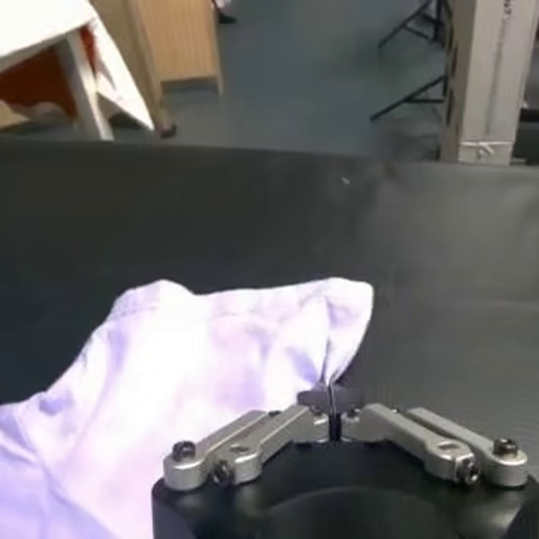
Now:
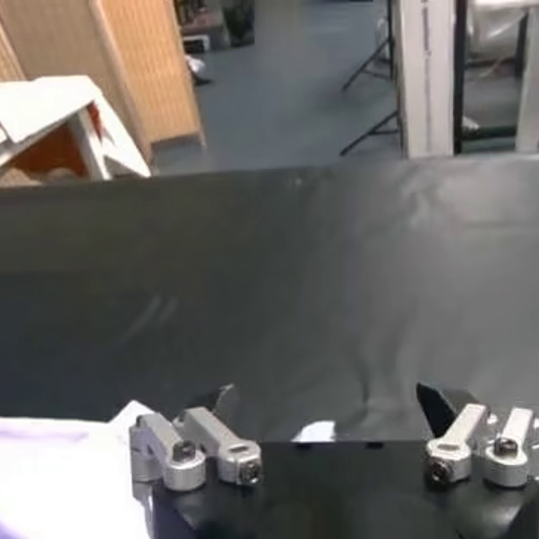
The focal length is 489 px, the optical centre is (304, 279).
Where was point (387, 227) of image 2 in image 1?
[499, 291]
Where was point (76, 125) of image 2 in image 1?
[64, 52]
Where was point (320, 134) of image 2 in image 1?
[350, 94]
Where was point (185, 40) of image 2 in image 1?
out of view
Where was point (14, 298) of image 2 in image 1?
out of view
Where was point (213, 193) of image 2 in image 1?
[216, 182]
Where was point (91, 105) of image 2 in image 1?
[85, 29]
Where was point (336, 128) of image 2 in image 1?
[369, 89]
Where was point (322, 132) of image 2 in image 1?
[352, 92]
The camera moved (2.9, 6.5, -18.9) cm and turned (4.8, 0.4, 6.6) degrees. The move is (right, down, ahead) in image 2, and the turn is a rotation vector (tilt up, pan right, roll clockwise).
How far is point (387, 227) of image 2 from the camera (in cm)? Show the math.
Match in image 1: (499, 291)
Lens distortion: small
With the camera's turn undone = (499, 291) rotated by (-4.8, -0.4, -6.6) degrees = (498, 310)
Parallax in x = 498 - 387 = 111 px
Pixels from centre = 498 - 304 = 194 px
Depth = (focal length * move right - pixels from centre * move ahead) / parallax = (489 * 2.9 - 194 * (-18.9)) / 111 = (1418.1 - (-3666.6)) / 111 = 5084.7 / 111 = 45.8 cm
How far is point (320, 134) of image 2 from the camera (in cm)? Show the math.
Match in image 1: (350, 94)
Lens distortion: small
With the camera's turn undone = (350, 94) rotated by (-4.8, -0.4, -6.6) degrees = (327, 136)
Parallax in x = 327 - 320 = 7 px, too small to triangulate
Estimated depth ~ 267.6 cm
